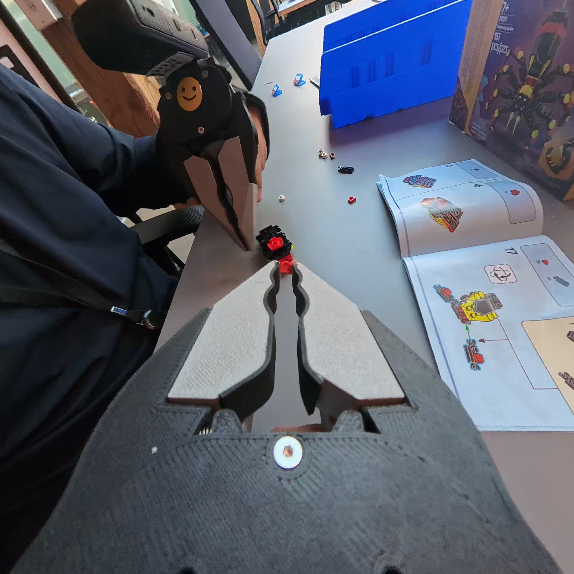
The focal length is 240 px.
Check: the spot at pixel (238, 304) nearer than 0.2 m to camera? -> yep
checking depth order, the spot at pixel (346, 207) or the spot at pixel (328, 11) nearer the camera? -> the spot at pixel (346, 207)
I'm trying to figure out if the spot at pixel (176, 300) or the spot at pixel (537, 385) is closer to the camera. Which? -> the spot at pixel (537, 385)
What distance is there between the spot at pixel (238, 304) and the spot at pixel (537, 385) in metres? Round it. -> ~0.18 m
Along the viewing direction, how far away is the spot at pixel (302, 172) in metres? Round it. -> ~0.36 m
